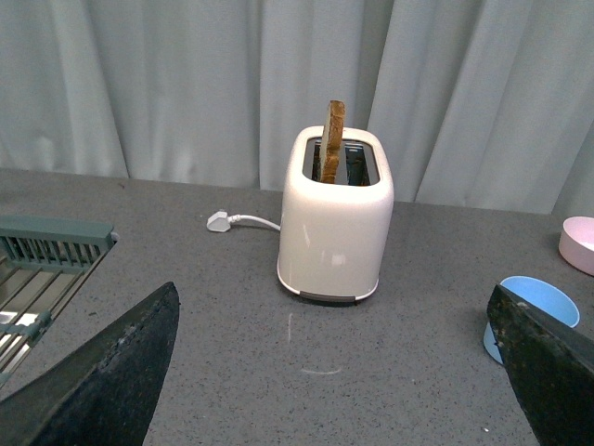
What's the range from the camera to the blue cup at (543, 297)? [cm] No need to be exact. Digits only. 42
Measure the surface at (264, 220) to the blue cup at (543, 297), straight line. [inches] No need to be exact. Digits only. 16
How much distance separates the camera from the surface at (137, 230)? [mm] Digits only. 604
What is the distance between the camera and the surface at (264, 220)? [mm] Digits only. 608
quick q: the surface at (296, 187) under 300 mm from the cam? No.
